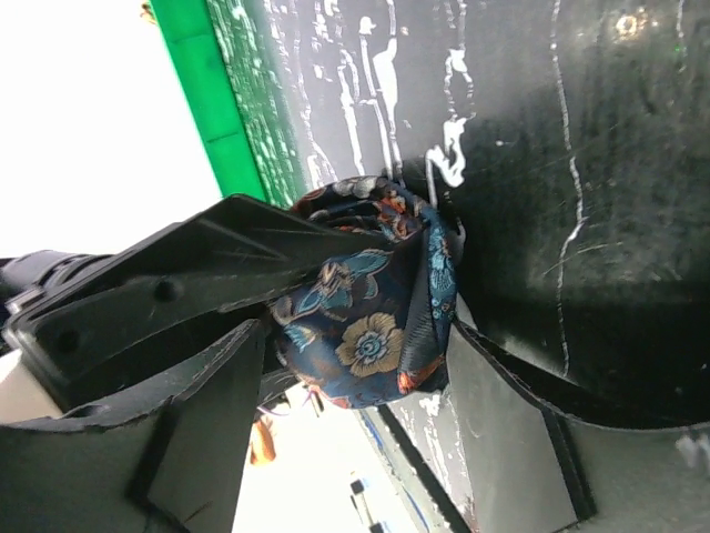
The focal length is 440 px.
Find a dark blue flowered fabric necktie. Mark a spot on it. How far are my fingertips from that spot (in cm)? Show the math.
Where the fingertips would meet: pixel (354, 328), depth ≈ 14.9 cm
Dark blue flowered fabric necktie: pixel (363, 332), depth ≈ 15.0 cm
Forward = object depth − fingertip depth = 15.0 − 14.9 = 0.1 cm
Right of the fingertips ≈ 0.3 cm
Down from the fingertips ≈ 0.2 cm
Total distance = √(forward² + right² + down²) = √(0.1² + 0.3² + 0.2²) = 0.4 cm
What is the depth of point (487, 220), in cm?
12.4
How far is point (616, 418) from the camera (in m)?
0.066
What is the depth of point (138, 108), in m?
0.752
